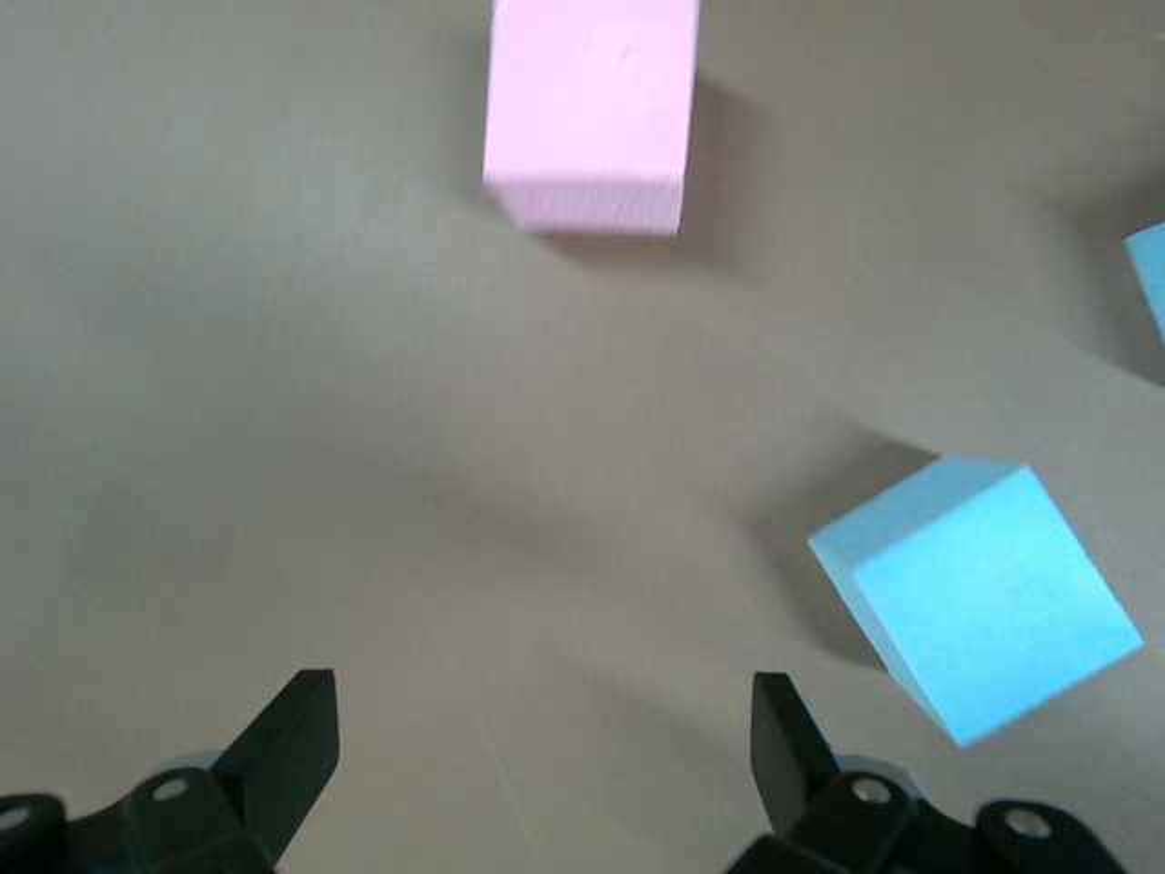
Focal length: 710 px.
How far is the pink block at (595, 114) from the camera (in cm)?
20.6
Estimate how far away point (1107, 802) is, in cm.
25.5
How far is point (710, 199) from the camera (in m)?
0.260
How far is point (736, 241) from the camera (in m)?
0.259
